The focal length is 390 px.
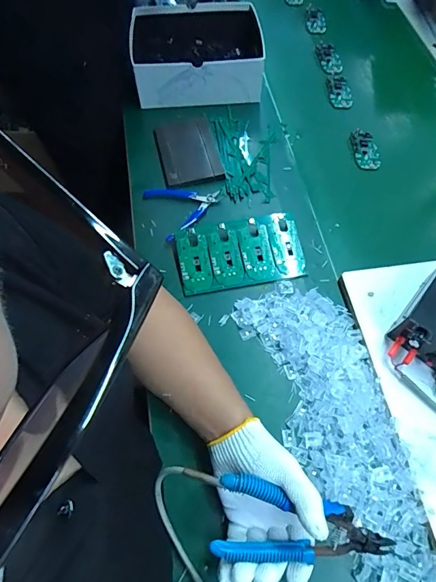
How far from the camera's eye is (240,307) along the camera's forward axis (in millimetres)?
556

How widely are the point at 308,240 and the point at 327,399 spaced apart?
0.243 meters

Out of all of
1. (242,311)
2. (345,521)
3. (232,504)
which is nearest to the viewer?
(345,521)

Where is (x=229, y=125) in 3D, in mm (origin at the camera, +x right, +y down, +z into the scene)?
(20, -298, 708)

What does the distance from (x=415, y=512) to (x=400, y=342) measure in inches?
7.70

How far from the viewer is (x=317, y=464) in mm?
465

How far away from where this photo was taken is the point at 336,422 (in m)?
0.483

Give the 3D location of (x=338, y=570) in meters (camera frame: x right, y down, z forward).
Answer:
(0.132, 0.304, 0.427)

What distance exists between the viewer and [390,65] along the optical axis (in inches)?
33.68

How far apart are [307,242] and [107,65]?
1.460 feet

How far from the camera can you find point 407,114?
0.816 m

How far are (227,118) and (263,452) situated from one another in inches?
22.39

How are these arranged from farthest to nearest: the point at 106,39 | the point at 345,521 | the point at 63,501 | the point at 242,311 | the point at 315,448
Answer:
1. the point at 106,39
2. the point at 242,311
3. the point at 315,448
4. the point at 345,521
5. the point at 63,501

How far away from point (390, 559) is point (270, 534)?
13.5cm

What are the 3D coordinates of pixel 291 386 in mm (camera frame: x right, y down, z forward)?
(96, 125, 511)

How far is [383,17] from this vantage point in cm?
89.8

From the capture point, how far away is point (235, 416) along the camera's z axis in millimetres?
432

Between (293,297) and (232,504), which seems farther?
(293,297)

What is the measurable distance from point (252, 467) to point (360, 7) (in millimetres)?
1027

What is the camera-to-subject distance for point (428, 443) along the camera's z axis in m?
0.474

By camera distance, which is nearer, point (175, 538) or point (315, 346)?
point (175, 538)

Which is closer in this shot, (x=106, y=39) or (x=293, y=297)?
(x=293, y=297)

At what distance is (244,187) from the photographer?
0.649 m
